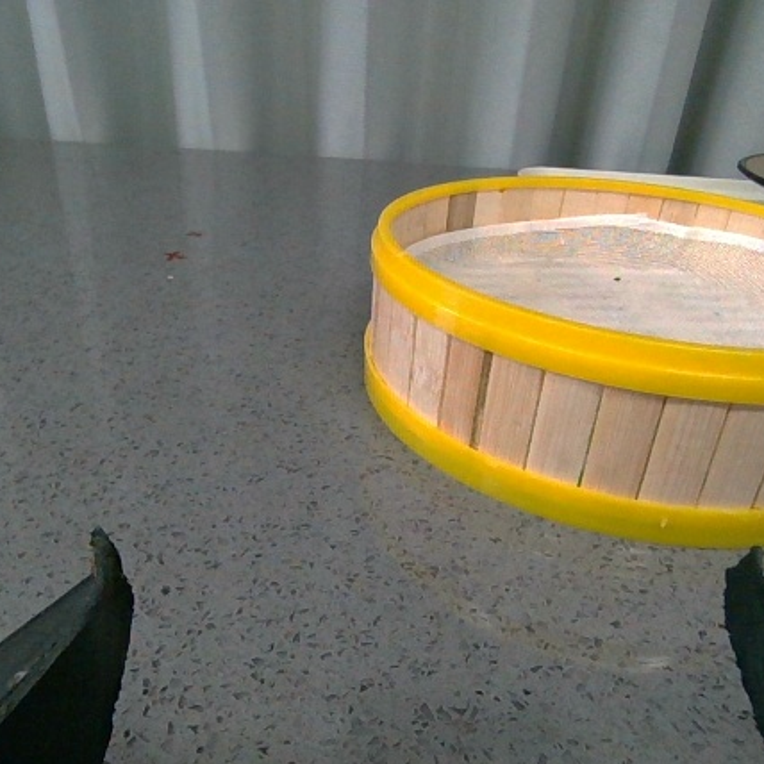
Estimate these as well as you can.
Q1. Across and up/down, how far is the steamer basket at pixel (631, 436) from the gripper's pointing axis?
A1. Move the gripper 7.3cm to the right and 3.6cm down.

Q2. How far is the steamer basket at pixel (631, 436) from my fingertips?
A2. I estimate 13.5cm.

